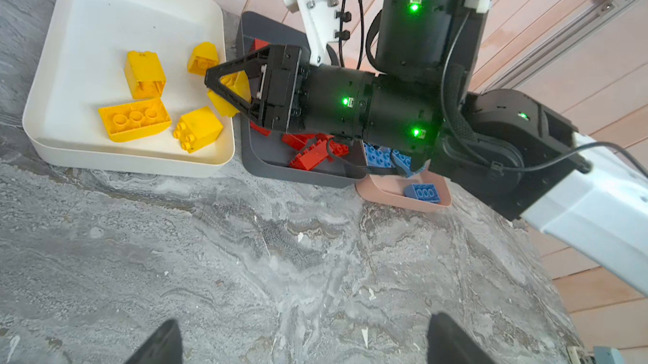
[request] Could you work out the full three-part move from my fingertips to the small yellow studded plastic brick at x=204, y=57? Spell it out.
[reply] thirteen centimetres left, zero centimetres up and thirty-seven centimetres forward
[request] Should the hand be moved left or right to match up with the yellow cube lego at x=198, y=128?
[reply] left
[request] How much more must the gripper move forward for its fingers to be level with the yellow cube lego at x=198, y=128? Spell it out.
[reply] twenty-eight centimetres
